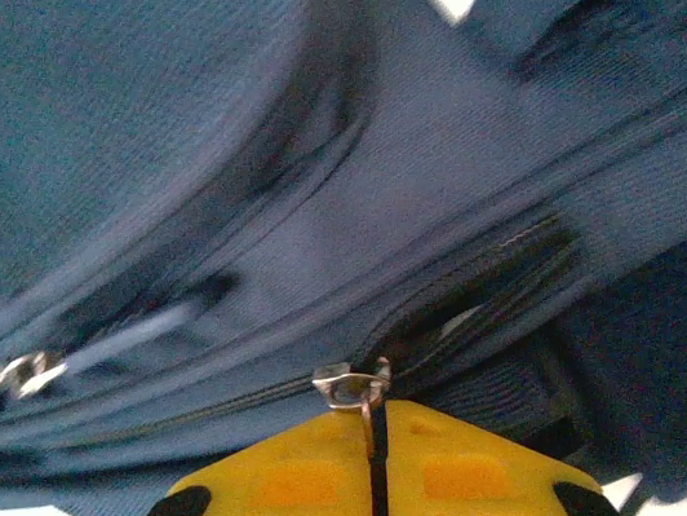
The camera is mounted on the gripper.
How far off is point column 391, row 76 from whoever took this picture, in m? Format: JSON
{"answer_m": 0.098}

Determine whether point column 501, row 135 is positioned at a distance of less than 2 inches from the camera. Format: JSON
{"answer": false}

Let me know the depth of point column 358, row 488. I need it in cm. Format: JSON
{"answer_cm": 6.4}

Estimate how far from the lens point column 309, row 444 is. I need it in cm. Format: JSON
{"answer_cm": 7.5}

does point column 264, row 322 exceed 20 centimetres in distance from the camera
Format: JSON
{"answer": false}

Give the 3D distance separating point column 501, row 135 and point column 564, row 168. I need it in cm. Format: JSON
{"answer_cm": 1.3}

